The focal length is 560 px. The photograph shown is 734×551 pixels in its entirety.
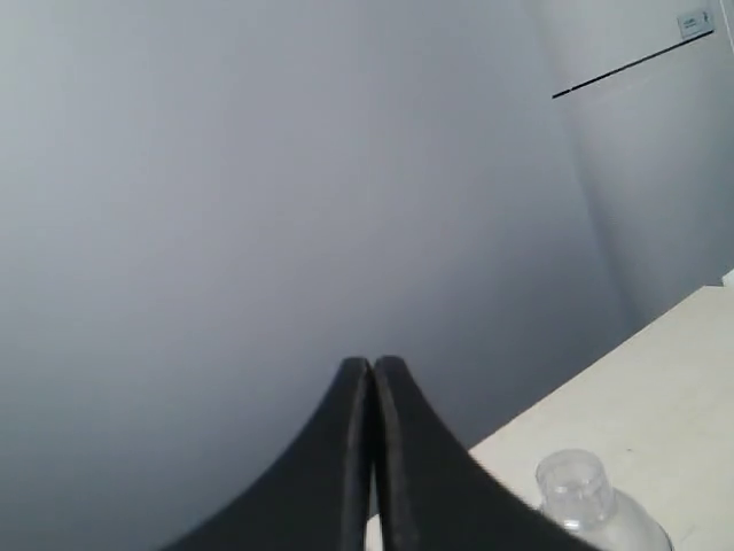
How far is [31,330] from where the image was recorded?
816mm

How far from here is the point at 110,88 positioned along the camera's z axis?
0.842 metres

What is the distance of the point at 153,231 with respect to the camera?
2.878ft

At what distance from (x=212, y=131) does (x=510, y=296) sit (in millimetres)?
697

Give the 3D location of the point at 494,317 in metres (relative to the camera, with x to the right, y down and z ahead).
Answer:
(0.274, 0.142, 1.191)

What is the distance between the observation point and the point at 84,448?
2.793 ft

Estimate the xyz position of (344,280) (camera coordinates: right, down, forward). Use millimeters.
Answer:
(-37, 56, 1026)

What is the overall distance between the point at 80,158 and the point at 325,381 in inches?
21.10

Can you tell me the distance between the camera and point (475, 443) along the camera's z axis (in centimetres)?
117.7

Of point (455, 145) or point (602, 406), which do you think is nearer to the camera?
point (602, 406)

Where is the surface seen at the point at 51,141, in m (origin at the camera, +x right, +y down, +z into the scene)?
(-0.447, -0.154, 0.813)

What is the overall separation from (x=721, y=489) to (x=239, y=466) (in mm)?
695

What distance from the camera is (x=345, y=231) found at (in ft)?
3.358

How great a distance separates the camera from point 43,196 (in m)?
0.813

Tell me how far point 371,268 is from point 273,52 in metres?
0.412

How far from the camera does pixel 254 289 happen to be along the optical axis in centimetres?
95.0

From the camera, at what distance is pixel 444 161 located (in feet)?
3.668

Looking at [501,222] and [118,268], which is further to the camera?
[501,222]

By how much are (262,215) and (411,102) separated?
14.38 inches

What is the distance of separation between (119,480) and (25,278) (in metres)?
0.336
